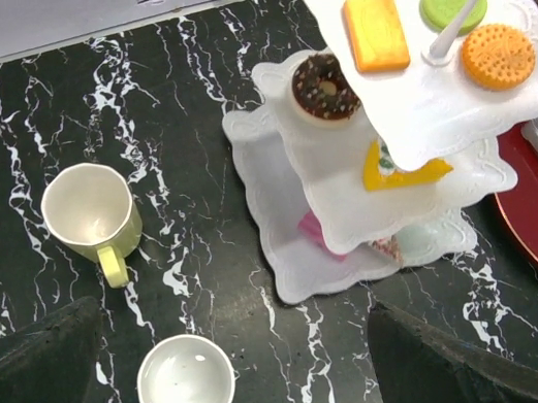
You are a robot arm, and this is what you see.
Query: Splitting the image down the middle and listing items per half, on which half's list, right or left, does the yellow-green mug @ (88,205) not appear?
Result: right
Query: If this image were rotated a full 360 degrees, on which side of the yellow-green mug @ (88,205) would the white mug @ (185,371) be, right or left?
Result: right
Query: Would tapping the white mug @ (185,371) from the left move it closer to the middle of the image?
Result: yes
